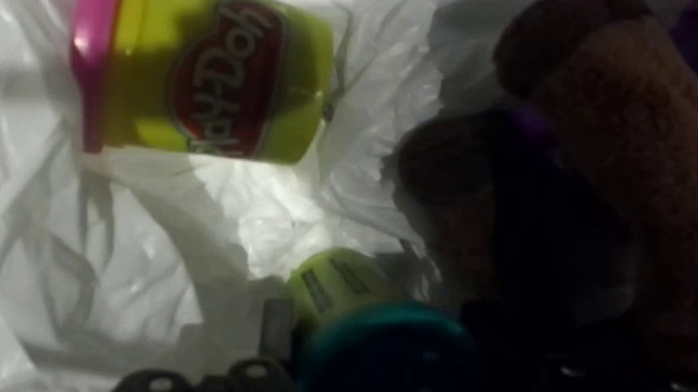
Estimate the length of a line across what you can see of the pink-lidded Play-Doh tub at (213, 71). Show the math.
Physical size ≈ 5.8 cm
Opposite edges: (69, 47), (333, 62)
Size in the image = √((333 - 69)² + (62 - 47)²) = 264 px
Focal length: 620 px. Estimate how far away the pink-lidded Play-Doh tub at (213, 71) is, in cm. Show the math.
Depth = focal length · physical size / size in the image = 620 · 5.8 / 264 = 13.6 cm
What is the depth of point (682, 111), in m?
0.11
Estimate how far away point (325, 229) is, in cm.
18.5
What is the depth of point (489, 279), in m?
0.16
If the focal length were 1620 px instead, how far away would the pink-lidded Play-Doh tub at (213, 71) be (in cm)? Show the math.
Depth = focal length · physical size / size in the image = 1620 · 5.8 / 264 = 35.6 cm
